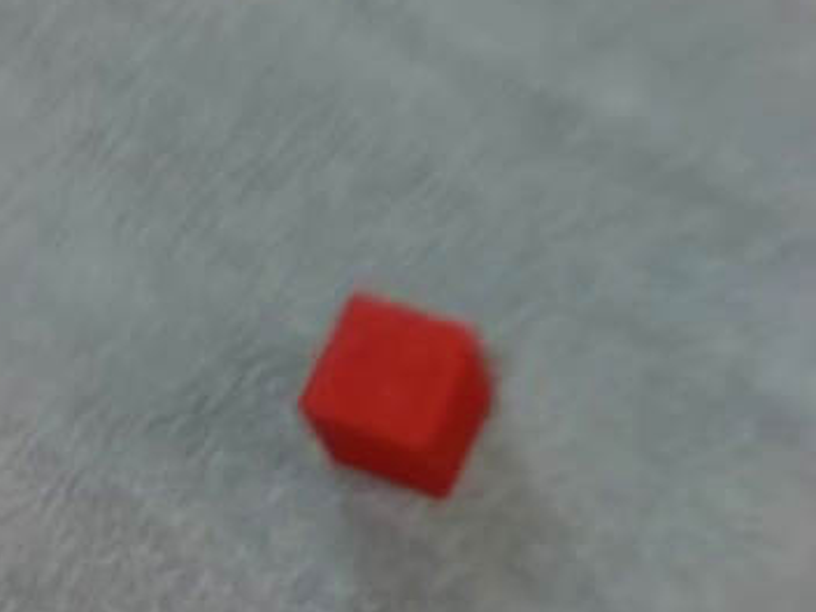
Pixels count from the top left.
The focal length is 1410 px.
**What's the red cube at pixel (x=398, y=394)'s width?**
5.3 centimetres

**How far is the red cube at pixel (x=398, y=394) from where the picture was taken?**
38.4 centimetres

